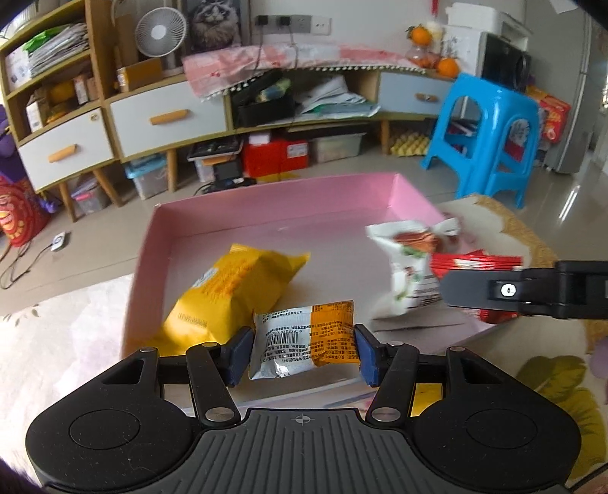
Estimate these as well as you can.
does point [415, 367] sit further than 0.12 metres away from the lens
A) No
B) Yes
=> A) No
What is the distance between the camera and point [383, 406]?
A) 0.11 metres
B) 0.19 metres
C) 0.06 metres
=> C) 0.06 metres
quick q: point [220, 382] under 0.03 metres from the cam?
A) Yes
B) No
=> B) No
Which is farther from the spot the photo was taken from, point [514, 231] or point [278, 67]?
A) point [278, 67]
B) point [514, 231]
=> A) point [278, 67]
